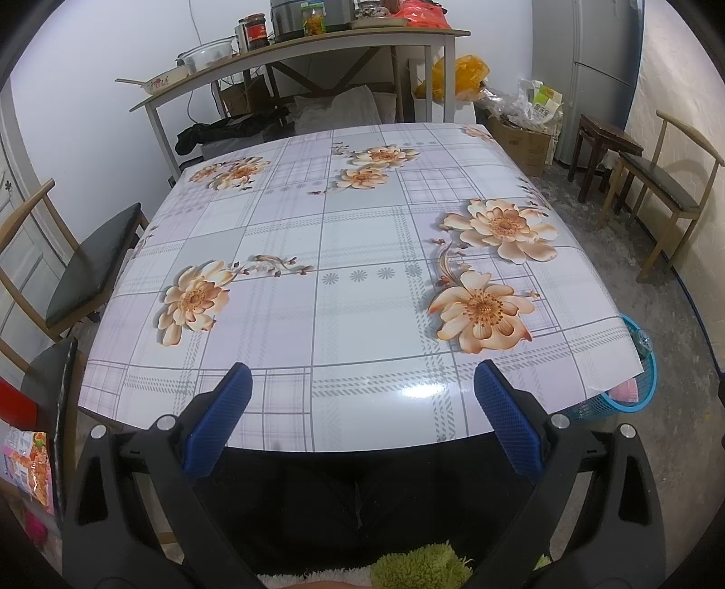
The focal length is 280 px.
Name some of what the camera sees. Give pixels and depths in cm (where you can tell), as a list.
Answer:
- basket (637, 399)
- shelf (295, 50)
- flowered cloth (354, 290): 23.3 cm

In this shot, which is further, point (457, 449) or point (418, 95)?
point (418, 95)

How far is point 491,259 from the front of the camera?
0.24m

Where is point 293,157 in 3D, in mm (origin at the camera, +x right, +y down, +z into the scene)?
(-128, -239, 457)

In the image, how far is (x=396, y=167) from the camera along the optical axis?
38.3 cm

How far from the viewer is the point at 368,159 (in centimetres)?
41.2

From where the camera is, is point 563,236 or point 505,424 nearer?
point 505,424

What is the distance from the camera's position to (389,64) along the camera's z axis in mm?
1240

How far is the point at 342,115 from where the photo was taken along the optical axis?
114.5cm

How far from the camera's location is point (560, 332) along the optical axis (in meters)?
0.18

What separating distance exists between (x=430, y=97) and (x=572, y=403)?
1365mm

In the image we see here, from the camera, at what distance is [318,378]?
18.3 centimetres

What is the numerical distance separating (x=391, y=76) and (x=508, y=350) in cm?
174.3

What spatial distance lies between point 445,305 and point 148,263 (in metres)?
0.37

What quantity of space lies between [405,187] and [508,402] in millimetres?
311

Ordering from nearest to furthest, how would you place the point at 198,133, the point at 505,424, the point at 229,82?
the point at 505,424 → the point at 198,133 → the point at 229,82

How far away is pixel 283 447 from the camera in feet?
0.51

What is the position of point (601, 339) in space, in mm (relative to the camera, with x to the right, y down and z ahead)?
(200, 43, 169)
